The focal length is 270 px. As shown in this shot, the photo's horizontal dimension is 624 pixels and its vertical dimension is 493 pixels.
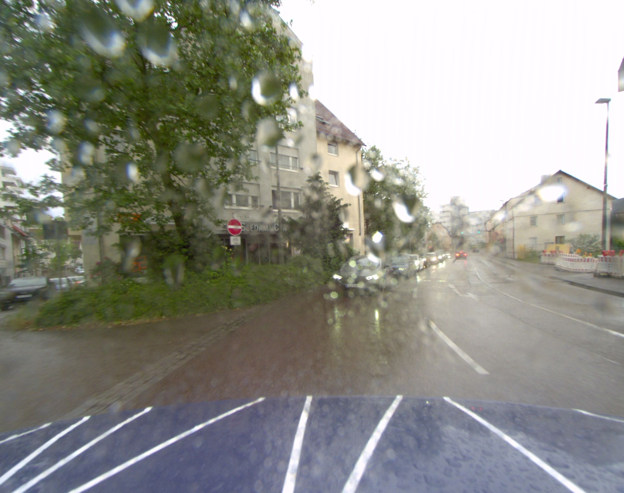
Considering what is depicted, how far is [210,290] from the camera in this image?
8.12m

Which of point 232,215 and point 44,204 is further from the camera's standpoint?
point 232,215

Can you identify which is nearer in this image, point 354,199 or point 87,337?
point 87,337

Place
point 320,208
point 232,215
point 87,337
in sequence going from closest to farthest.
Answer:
point 87,337, point 320,208, point 232,215

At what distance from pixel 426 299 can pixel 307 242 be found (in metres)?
6.74

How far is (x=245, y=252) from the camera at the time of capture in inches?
724

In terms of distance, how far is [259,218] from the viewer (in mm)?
15961

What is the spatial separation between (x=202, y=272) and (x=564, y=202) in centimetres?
4668

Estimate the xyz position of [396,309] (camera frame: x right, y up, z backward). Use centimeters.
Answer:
(250, -188, -785)

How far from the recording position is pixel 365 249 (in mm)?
28924

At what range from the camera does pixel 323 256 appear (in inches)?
535

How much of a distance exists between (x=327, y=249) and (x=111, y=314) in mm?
9564

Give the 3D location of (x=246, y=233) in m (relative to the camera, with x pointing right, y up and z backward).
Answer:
(-3.79, 0.73, -15.39)

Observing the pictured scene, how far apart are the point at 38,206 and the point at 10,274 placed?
145 feet

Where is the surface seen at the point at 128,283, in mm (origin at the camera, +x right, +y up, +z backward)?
(-5886, -1191, -8431)

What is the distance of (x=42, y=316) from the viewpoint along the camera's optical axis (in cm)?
723

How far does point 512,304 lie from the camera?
857 cm

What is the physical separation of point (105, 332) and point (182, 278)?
2360mm

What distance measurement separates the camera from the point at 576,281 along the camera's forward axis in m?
13.4

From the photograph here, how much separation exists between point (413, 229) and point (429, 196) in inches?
252

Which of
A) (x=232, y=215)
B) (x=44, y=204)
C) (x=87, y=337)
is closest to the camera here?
(x=87, y=337)

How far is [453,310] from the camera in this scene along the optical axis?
7629 millimetres

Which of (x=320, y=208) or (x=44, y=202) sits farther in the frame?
(x=320, y=208)
